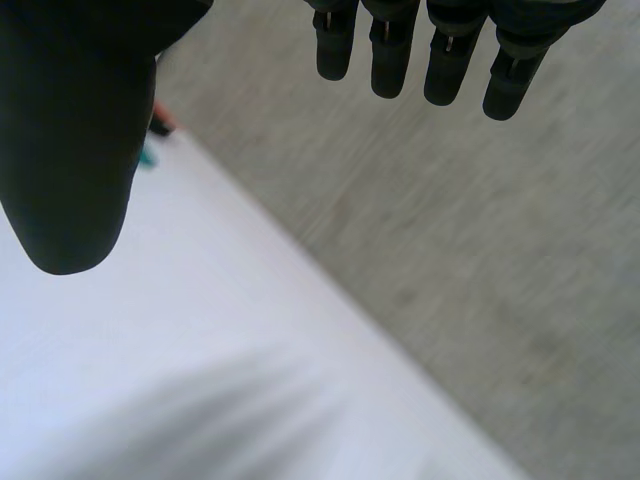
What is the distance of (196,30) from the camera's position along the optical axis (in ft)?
2.93

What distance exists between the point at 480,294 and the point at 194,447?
1.577ft

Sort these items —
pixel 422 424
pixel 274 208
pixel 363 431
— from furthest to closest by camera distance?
pixel 274 208 > pixel 422 424 > pixel 363 431

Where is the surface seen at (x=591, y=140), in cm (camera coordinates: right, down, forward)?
(38.4, -13.5, 54.5)

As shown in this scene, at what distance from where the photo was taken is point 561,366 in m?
0.54

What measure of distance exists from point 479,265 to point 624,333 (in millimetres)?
197

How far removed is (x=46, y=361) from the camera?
21.9cm

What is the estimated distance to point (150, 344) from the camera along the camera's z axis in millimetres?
281

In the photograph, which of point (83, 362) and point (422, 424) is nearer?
point (83, 362)

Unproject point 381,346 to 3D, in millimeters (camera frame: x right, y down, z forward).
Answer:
(97, 165, 591)

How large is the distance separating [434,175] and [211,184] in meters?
0.37

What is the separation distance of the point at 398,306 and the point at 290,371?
12.46 inches

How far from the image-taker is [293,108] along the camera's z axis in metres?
0.76

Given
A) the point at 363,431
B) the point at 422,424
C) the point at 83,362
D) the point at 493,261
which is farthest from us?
the point at 493,261

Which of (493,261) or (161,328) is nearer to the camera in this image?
(161,328)

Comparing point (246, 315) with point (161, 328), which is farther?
point (246, 315)

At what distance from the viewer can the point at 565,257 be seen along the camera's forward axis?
21.57 inches

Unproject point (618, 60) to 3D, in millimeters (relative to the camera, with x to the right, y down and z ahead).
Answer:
(416, -243, 538)

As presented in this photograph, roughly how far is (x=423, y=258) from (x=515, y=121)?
248 millimetres

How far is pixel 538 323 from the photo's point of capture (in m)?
0.56

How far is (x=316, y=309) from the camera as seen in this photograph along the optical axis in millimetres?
536

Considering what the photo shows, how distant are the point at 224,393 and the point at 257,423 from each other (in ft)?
0.11

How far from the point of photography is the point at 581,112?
0.55m
